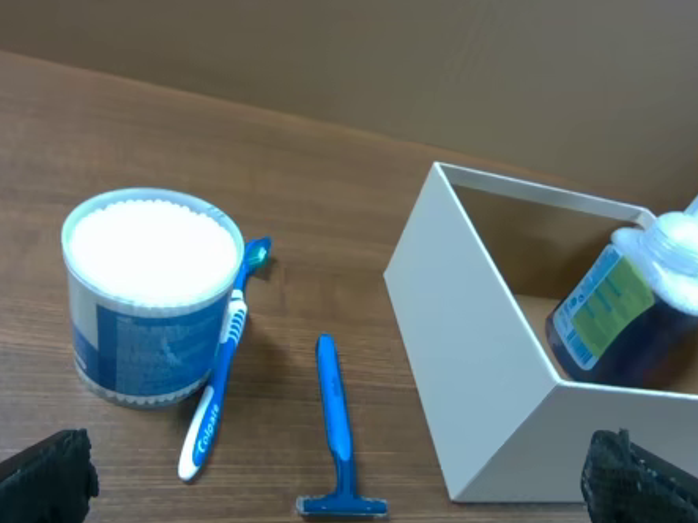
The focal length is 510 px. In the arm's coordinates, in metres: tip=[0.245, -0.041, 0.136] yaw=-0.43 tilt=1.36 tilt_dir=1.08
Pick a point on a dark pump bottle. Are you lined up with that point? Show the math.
Dark pump bottle: pixel (640, 300)
Spot straight below the gripper: below the picture
Error right in the picture ≈ 0.213 m
Error up in the picture ≈ 0.187 m
Picture right, in the arm's axes = (cos(yaw), sin(yaw)) = (cos(-0.43), sin(-0.43)) = (0.909, -0.417)
Picture up, in the arm's axes = (-sin(yaw), cos(yaw)) = (0.417, 0.909)
Move = error right × picture right + error up × picture up = 0.213 × (0.909, -0.417) + 0.187 × (0.417, 0.909) = (0.272, 0.081) m
New position = tip + move = (0.245, -0.041) + (0.272, 0.081) = (0.517, 0.040) m
Length of the move = √(0.272² + 0.081²) = 0.284 m
Lined up (within 0.02 m)? 0.284 ≥ 0.02, so no
